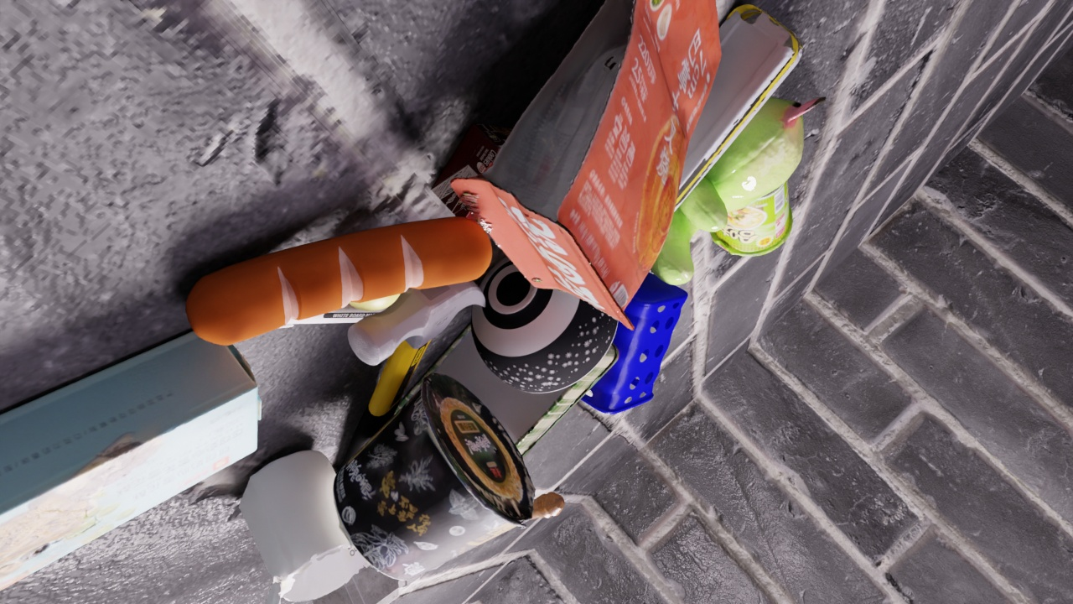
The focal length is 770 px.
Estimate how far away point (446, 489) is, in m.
0.543
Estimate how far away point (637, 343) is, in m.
0.677
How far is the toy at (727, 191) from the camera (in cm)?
69.0
